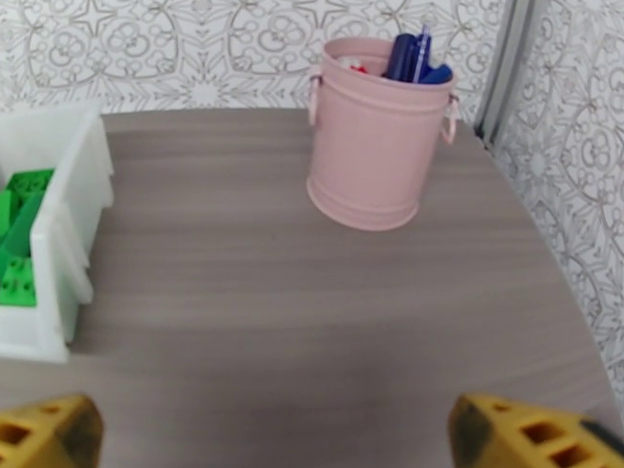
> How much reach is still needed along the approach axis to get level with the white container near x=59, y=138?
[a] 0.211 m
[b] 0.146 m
a
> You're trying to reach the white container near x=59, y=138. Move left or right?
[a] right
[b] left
b
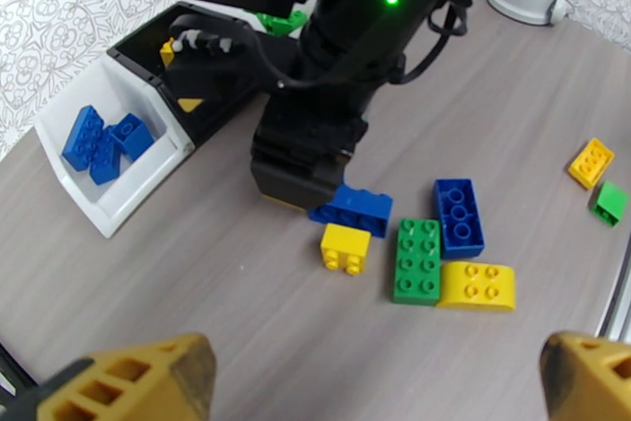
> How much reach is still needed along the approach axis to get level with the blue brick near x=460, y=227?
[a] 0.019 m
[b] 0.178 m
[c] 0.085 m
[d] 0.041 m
b
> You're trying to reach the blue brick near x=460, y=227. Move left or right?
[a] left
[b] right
b
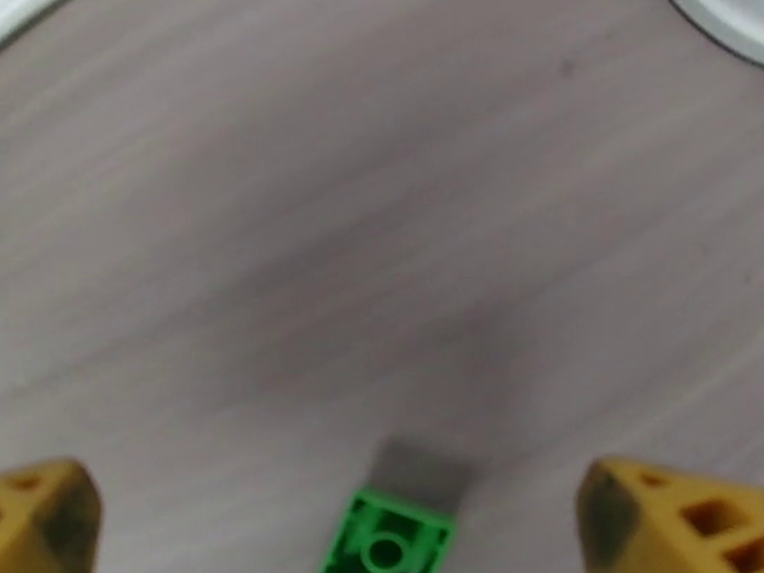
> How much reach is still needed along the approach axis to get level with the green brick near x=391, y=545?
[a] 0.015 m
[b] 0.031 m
b
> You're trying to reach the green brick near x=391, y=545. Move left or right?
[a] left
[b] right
b
